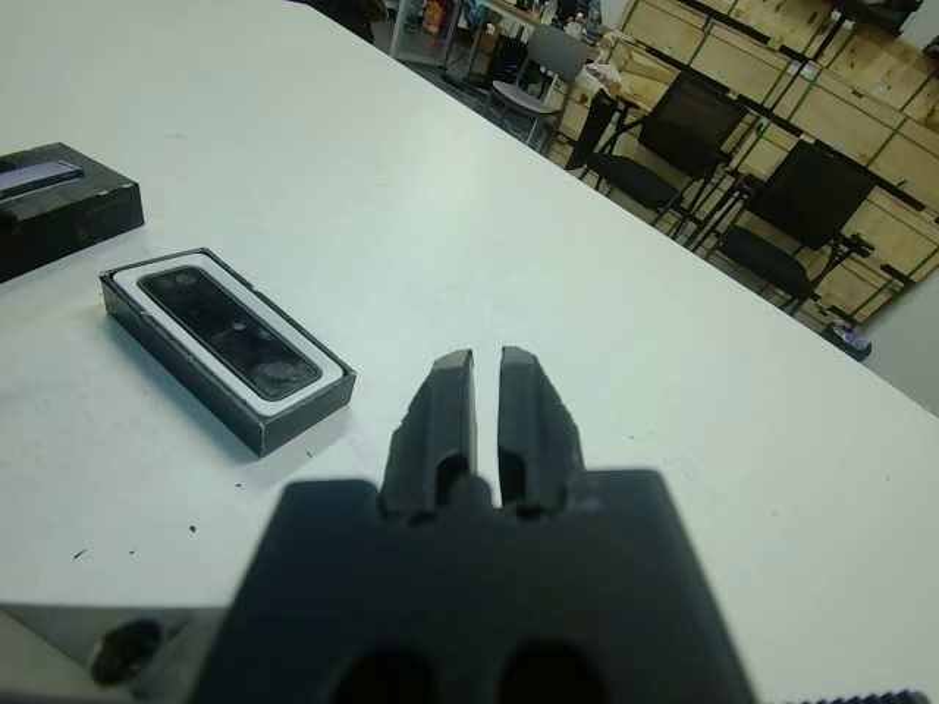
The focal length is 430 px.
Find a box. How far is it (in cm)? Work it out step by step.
Location: (236, 351)
Edge pixels: (144, 261), (316, 423)
Span in pixels = √((316 − 144)² + (423 − 261)²) = 236 px
Real span ≈ 10.9 cm
Depth = focal length × real span ÷ span in pixels = 430 × 10.9 ÷ 236 = 19.9 cm
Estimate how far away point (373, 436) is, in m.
0.205
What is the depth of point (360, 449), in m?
0.198
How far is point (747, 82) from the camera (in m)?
2.178
